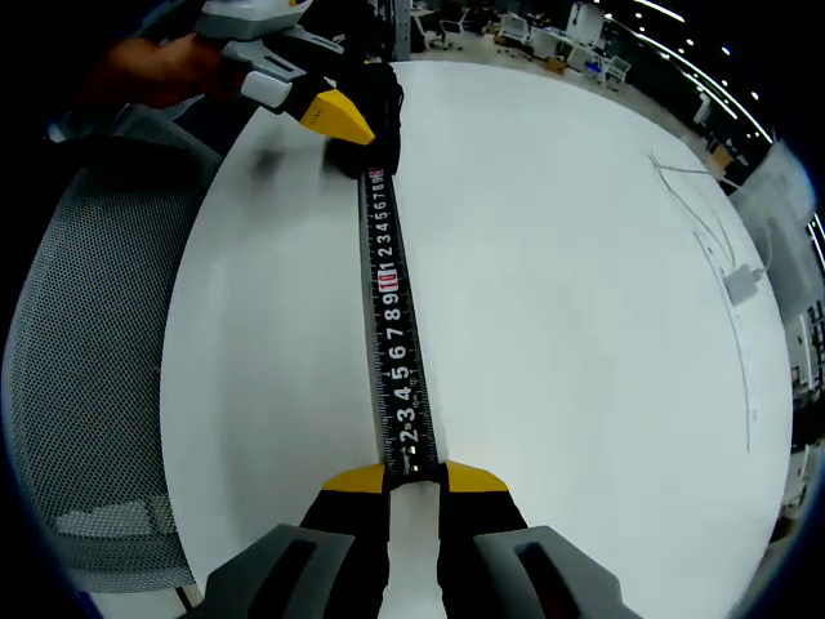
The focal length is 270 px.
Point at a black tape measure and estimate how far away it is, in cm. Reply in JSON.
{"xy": [400, 383], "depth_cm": 12.1}
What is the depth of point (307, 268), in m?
0.158
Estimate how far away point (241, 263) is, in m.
0.161
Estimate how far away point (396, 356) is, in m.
0.126
